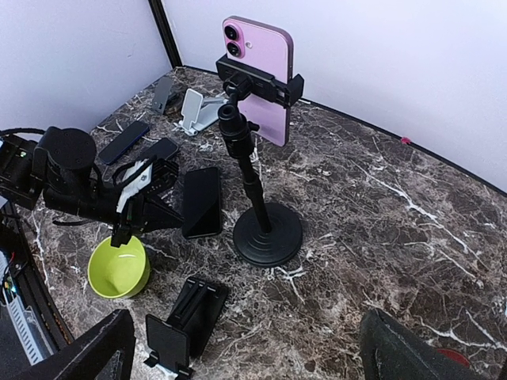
Straight-line range from the fingertips to the tall black phone stand @ (268, 231): 32cm.
Measured at the fingertips, my distance to the pink phone @ (256, 43) is 21cm.
